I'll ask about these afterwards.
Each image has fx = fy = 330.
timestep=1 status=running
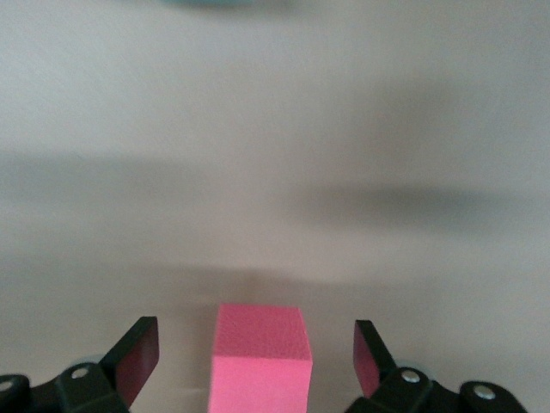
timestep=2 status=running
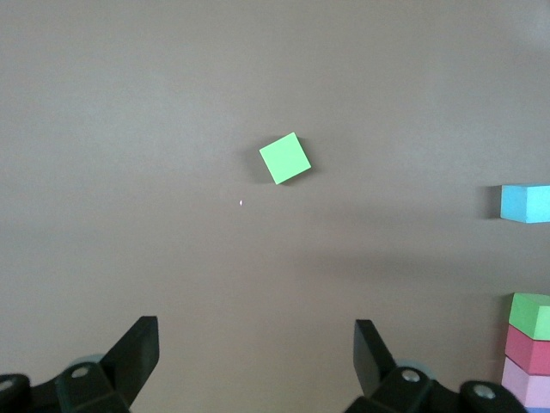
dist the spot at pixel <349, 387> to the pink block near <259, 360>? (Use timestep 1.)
Approximately 14 cm.
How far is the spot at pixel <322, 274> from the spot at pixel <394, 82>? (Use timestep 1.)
It's about 14 cm.
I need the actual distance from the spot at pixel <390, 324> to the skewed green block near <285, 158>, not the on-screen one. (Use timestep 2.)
About 37 cm.
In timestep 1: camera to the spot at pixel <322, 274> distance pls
It's roughly 25 cm from the lens.
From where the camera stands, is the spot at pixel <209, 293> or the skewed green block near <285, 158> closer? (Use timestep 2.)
The skewed green block near <285, 158> is nearer the lens.
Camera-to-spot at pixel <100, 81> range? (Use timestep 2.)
56 cm from the camera.
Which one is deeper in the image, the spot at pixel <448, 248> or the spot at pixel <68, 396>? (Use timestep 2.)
The spot at pixel <448, 248> is further.
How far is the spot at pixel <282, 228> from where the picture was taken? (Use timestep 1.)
24 cm from the camera.
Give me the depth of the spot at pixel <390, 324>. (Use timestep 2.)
It's about 62 cm away.
